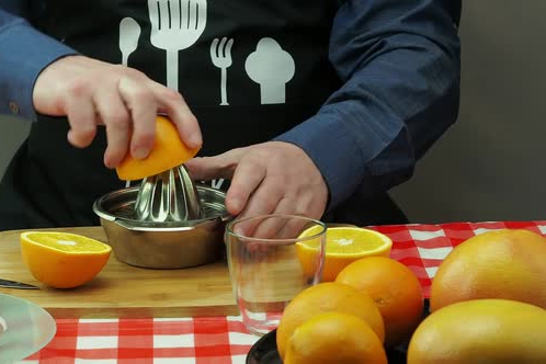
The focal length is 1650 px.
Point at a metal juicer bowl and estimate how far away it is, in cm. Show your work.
Position in the image: (163, 232)
Opposite edges: (101, 225), (223, 236)
Span in the image = √((223 - 101)² + (236 - 225)²) = 122 px
Actual span ≈ 11.4 cm
Distance = focal length × actual span / span in the image = 1650 × 11.4 / 122 = 154.2 cm
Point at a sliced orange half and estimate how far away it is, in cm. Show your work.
Position in the image: (341, 249)
Opposite edges: (298, 257), (390, 239)
Span in the image = √((390 - 298)² + (257 - 239)²) = 94 px
Actual span ≈ 8.2 cm
Distance = focal length × actual span / span in the image = 1650 × 8.2 / 94 = 143.9 cm
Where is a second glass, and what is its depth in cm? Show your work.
Position in the image: (272, 264)
Opposite edges: (246, 326), (295, 215)
Span in the image = √((295 - 246)² + (326 - 215)²) = 121 px
Actual span ≈ 9.7 cm
Distance = focal length × actual span / span in the image = 1650 × 9.7 / 121 = 132.3 cm
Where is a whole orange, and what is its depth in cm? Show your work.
Position in the image: (388, 294)
Opposite edges: (361, 259), (414, 328)
Span in the image = √((414 - 361)² + (328 - 259)²) = 87 px
Actual span ≈ 6.3 cm
Distance = focal length × actual span / span in the image = 1650 × 6.3 / 87 = 119.5 cm
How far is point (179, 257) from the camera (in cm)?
153.9
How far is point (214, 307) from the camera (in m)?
1.429
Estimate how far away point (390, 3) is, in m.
1.844
